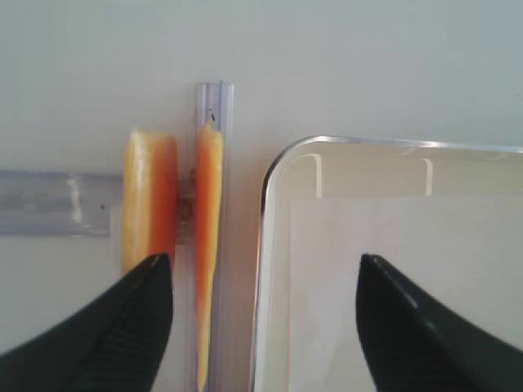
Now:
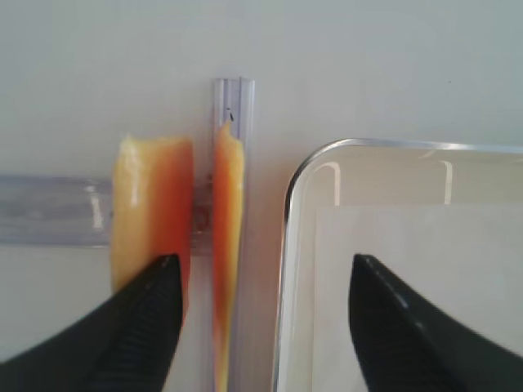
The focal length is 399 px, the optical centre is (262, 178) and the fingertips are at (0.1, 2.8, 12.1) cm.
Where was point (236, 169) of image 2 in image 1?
[218, 162]
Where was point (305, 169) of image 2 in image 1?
[279, 163]
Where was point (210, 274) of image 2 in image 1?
[193, 261]
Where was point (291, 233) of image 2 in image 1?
[267, 222]
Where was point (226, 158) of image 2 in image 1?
[209, 153]
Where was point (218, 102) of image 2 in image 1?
[201, 104]
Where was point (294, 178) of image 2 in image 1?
[269, 171]
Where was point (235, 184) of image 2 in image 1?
[217, 176]
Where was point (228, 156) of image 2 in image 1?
[211, 151]
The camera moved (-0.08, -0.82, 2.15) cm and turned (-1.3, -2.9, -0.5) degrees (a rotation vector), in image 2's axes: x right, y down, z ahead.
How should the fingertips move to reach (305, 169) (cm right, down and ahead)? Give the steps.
Same point in image 1: (279, 163)
Lens distortion: small
With the camera's turn undone = (279, 163) rotated by (1.3, 2.9, 0.5) degrees = (299, 154)
Disparity in y = 154 - 169 = -15 px
Pixels from centre = 154 - 178 = -24 px
Depth = (focal length * move down - pixels from centre * move ahead) / disparity = (399 * (-0.82) - (-24) * 2.15) / (-15) = (-327.18 - (-51.6)) / (-15) = -275.58 / (-15) = 18.4 cm
Right of the camera = (x - centre x) * depth / focal length = (305 - 262) * 18.4 / 399 = 2.0 cm
Down from the camera = (y - centre y) * depth / focal length = (169 - 178) * 18.4 / 399 = -0.4 cm
From the fingertips = (right, down, depth) - fingertips = (2.0, -0.4, 18.4) - (0.1, 2.8, 12.1) = (1.9, -3.2, 6.3) cm
Between the fingers? no
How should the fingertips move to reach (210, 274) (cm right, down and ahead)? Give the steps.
Same point in image 1: (193, 261)
Lens distortion: small
With the camera's turn undone = (193, 261) rotated by (1.3, 2.9, 0.5) degrees = (213, 251)
Disparity in y = 251 - 274 = -23 px
Pixels from centre = 251 - 178 = 73 px
Depth = (focal length * move down - pixels from centre * move ahead) / disparity = (399 * (-0.82) - 73 * 2.15) / (-23) = (-327.18 - 156.95) / (-23) = -484.13 / (-23) = 21.0 cm
Right of the camera = (x - centre x) * depth / focal length = (210 - 262) * 21.0 / 399 = -2.7 cm
Down from the camera = (y - centre y) * depth / focal length = (274 - 178) * 21.0 / 399 = 5.1 cm
From the fingertips = (right, down, depth) - fingertips = (-2.7, 5.1, 21.0) - (0.1, 2.8, 12.1) = (-2.8, 2.3, 8.9) cm
Between the fingers? no
